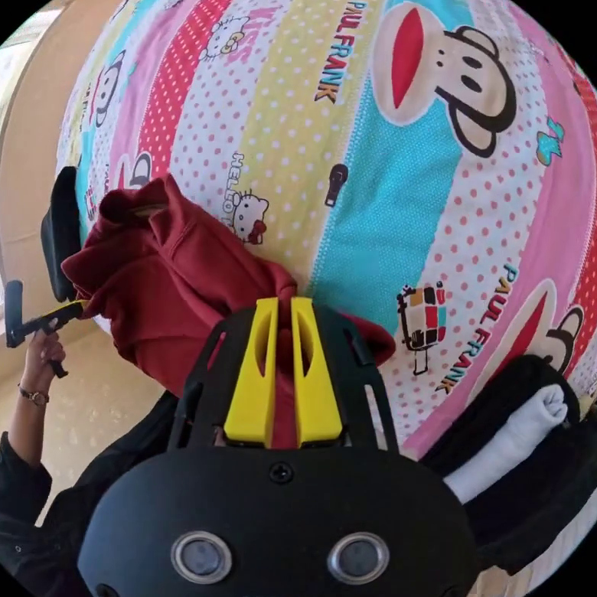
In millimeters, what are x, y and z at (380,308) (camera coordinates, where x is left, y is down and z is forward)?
(-82, 10, 206)

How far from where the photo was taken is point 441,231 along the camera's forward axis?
169 mm

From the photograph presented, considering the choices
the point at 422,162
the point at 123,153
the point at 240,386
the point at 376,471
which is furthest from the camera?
the point at 123,153

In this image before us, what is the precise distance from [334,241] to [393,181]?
0.257ft

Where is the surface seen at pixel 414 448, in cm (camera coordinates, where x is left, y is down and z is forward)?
(-17.2, 20.9, 23.8)

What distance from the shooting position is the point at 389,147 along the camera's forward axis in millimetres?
155

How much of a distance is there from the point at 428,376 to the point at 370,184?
210 millimetres

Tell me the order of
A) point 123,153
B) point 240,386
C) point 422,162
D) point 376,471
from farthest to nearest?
point 123,153
point 422,162
point 240,386
point 376,471

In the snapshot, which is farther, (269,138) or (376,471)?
(269,138)

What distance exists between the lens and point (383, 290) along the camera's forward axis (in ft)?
0.655

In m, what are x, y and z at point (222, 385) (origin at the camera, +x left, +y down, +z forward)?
(0.027, 0.031, 0.070)

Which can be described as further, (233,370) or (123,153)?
(123,153)

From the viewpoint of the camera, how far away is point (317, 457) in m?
0.047

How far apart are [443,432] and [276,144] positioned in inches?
15.49

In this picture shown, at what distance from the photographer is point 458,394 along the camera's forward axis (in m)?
0.204

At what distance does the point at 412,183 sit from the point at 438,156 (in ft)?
0.123

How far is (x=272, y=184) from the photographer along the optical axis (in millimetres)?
190

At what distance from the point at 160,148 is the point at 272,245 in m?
0.210

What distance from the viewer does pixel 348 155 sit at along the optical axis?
167 millimetres

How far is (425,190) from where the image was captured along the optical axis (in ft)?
0.528

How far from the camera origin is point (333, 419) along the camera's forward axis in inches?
2.45

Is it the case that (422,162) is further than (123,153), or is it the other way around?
(123,153)
